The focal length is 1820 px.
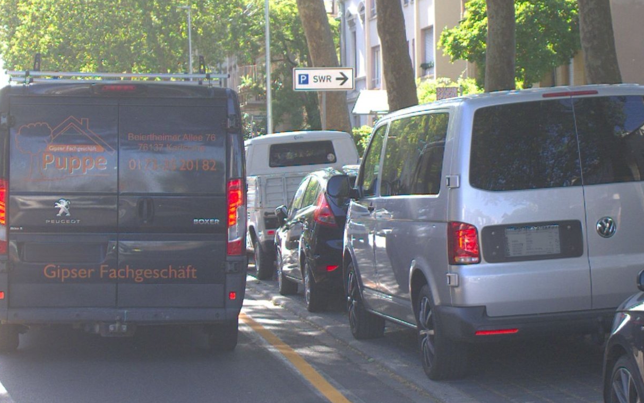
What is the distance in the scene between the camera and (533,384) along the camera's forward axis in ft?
39.9

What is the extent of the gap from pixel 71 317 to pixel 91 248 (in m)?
0.54

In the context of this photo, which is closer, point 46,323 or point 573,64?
point 46,323

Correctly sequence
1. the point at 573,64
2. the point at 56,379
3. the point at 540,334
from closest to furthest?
the point at 540,334 → the point at 56,379 → the point at 573,64

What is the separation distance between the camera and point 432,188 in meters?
11.9

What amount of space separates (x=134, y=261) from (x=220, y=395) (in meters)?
1.92

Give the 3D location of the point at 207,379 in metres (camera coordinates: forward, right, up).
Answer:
(13.15, -0.83, -1.28)

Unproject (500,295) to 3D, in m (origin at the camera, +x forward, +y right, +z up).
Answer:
(11.83, 1.16, -0.60)

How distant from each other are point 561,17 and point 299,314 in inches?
1130

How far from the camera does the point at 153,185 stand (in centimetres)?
1367

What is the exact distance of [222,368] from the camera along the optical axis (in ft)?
45.8

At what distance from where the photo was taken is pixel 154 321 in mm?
13618

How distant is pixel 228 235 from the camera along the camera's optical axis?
540 inches

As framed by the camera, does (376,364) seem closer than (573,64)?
Yes

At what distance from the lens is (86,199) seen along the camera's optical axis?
13572 mm

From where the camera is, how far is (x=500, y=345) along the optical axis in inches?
464

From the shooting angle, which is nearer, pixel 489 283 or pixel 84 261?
pixel 489 283

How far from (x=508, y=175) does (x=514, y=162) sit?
11 centimetres

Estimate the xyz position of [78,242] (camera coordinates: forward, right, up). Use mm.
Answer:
(13637, -1828, -304)

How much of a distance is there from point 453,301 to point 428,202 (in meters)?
0.89

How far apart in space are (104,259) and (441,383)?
8.93 feet

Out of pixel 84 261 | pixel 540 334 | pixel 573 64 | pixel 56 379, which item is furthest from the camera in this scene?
pixel 573 64

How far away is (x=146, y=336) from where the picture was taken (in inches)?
537
